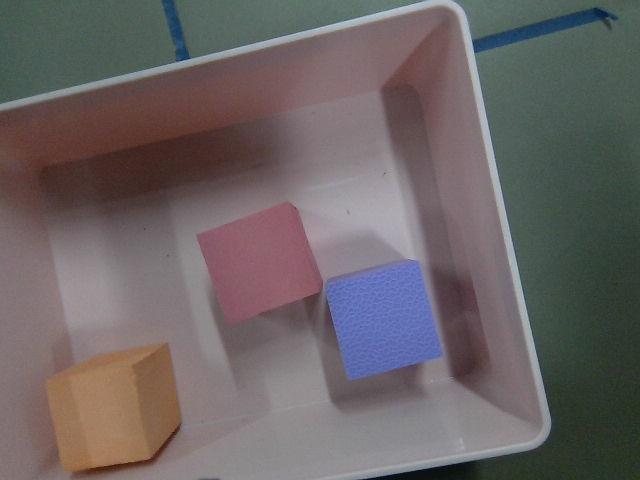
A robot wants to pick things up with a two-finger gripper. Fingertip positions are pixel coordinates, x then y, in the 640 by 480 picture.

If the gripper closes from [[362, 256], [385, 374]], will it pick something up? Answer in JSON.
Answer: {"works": true}

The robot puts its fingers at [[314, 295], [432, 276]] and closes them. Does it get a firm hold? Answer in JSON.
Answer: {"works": false, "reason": "blocked"}

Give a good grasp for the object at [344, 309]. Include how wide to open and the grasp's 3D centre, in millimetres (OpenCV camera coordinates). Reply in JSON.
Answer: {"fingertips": [[321, 328], [439, 298]], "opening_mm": 82, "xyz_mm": [40, 51, 314]}

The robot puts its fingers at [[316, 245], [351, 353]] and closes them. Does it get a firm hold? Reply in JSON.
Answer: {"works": false, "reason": "finger_hits_object"}

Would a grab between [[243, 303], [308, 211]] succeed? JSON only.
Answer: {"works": false, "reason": "finger_hits_object"}

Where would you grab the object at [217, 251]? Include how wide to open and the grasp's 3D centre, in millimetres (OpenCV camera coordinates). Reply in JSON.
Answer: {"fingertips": [[209, 281], [323, 240]], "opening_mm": 85, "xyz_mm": [-38, 16, 320]}

